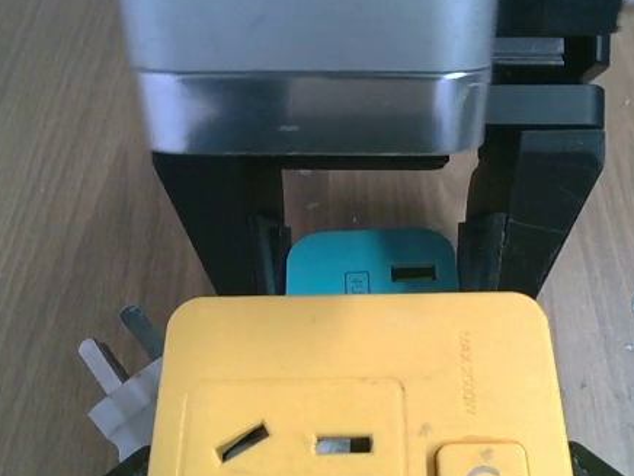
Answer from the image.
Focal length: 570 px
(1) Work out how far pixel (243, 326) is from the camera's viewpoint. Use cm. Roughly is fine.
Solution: Roughly 9 centimetres.
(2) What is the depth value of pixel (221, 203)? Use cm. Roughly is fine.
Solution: Roughly 12 centimetres.
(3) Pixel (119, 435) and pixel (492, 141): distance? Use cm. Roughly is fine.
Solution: Roughly 12 centimetres.
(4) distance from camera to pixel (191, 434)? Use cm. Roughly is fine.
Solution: Roughly 8 centimetres.
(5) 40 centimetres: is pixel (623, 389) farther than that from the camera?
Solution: No.
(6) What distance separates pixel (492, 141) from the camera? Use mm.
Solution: Roughly 128 millimetres.
